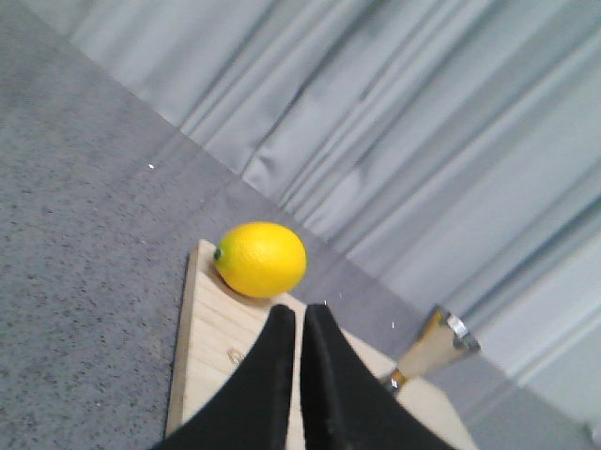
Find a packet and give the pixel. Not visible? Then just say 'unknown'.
unknown
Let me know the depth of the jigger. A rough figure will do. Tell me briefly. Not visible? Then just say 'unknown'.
Depth: 35 centimeters.
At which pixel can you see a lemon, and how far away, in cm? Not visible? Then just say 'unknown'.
(262,259), 37 centimeters
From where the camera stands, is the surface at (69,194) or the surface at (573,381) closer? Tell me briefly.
The surface at (69,194), it seems.
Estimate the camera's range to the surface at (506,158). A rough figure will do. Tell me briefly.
Close to 83 centimeters.
